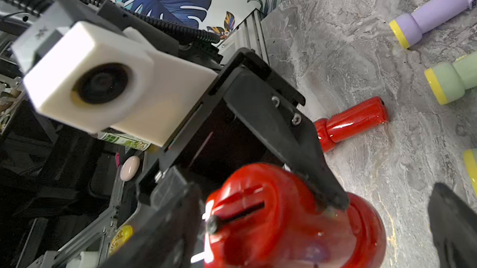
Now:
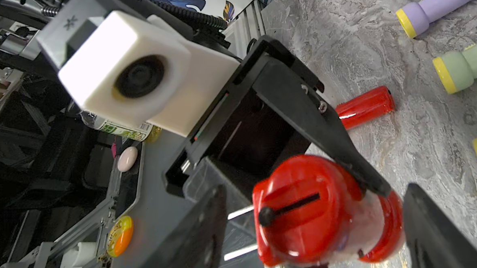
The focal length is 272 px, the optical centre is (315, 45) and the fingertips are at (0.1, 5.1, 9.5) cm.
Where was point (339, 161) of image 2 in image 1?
[296, 171]
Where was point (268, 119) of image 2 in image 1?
[242, 129]
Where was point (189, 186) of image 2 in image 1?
[156, 195]
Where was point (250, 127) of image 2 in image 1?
[222, 137]
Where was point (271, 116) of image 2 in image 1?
[242, 126]
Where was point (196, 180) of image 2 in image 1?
[163, 188]
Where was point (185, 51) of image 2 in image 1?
[148, 60]
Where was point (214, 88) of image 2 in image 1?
[190, 98]
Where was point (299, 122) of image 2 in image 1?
[263, 133]
